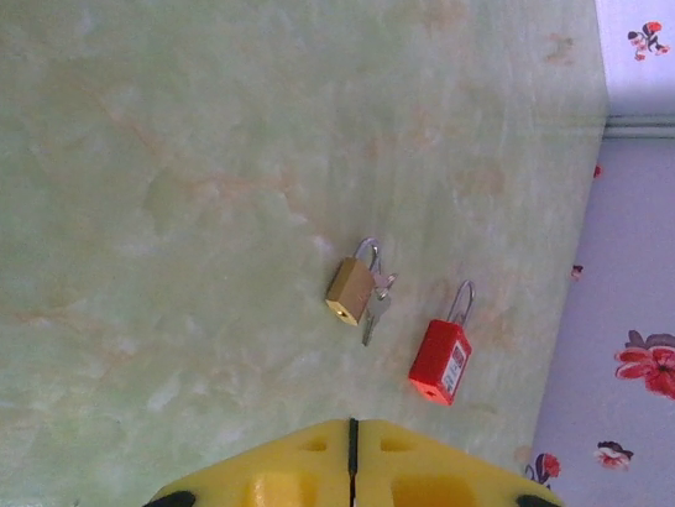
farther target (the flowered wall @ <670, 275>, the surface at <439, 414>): the flowered wall @ <670, 275>
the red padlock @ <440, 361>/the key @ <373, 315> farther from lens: the red padlock
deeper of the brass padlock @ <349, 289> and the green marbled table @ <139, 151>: the brass padlock
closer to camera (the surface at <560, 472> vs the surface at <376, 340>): the surface at <376, 340>
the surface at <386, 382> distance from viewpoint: 29.0 centimeters
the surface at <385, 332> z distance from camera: 28.0 centimeters
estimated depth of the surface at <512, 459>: 57.6 centimeters
